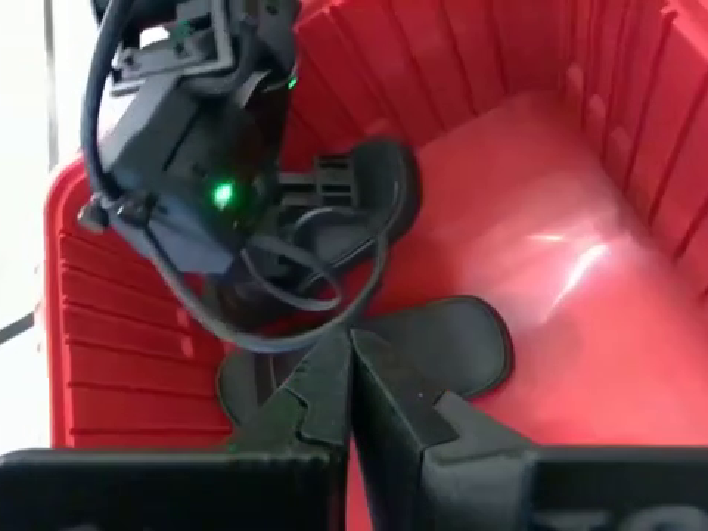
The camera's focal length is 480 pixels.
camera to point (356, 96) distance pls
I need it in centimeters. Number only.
39.2

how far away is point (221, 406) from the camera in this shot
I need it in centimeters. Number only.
43.5

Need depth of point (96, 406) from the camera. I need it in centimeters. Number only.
31.7

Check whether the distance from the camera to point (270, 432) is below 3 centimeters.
No

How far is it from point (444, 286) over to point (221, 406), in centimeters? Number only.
23.1

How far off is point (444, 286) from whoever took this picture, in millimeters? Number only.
427

